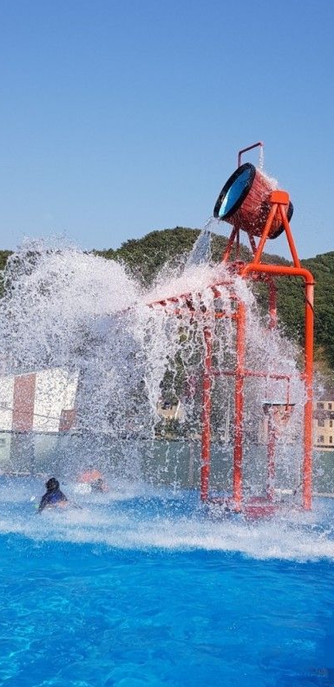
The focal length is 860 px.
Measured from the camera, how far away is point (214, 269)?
20.3 m

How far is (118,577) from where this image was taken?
1280cm

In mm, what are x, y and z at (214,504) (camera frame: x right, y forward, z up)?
(1052, 18999, -3538)

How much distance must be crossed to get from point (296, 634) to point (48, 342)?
13.6 meters

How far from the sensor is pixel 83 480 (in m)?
22.9

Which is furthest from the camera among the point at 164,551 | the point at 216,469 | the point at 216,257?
the point at 216,257

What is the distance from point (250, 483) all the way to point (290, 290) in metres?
53.0

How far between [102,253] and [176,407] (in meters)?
25.2

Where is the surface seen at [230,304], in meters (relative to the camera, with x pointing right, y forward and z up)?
(1.42, 19.14, 0.88)

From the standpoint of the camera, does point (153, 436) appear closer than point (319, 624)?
No

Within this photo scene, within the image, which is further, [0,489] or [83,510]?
[0,489]

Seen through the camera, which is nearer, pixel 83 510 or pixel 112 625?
pixel 112 625

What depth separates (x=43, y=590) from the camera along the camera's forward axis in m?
11.8

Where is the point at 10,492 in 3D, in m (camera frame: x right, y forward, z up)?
(-3.98, 22.07, -3.77)

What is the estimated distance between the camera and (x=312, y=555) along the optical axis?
1440 cm

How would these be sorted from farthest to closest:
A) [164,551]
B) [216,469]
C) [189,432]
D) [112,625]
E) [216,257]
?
[216,257], [189,432], [216,469], [164,551], [112,625]

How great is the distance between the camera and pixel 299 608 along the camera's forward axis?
11131 millimetres

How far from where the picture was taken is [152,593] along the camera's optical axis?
38.9ft

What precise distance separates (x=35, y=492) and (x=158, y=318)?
608cm

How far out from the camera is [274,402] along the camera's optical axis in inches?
740

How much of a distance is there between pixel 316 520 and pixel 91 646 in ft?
32.0

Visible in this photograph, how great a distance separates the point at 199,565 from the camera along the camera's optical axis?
1379cm

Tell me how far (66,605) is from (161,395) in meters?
11.7
